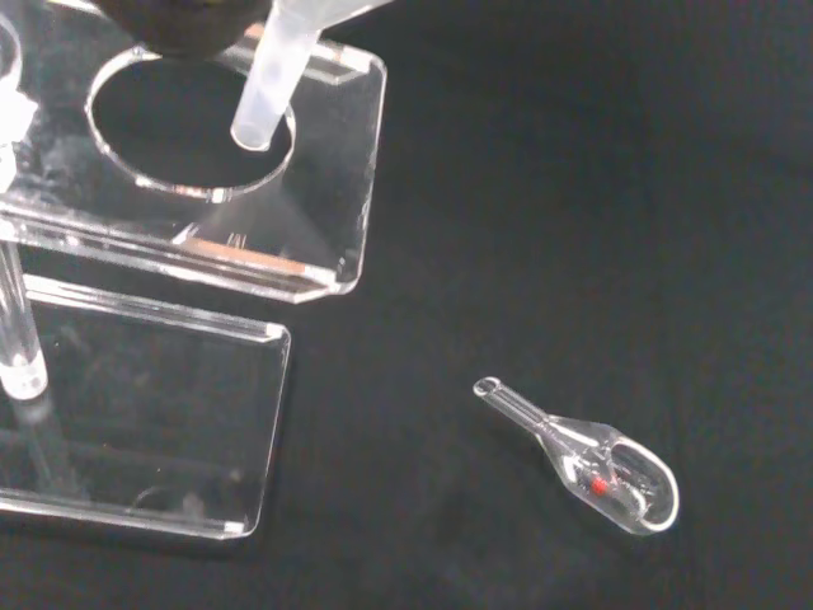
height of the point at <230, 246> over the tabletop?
179 mm
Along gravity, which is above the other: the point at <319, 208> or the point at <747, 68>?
the point at <319, 208>
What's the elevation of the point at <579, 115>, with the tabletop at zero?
0 mm
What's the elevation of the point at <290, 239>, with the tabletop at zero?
179 mm
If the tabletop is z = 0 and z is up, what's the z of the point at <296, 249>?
179 mm
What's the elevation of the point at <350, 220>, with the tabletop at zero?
180 mm
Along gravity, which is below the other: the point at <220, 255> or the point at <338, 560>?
the point at <338, 560>
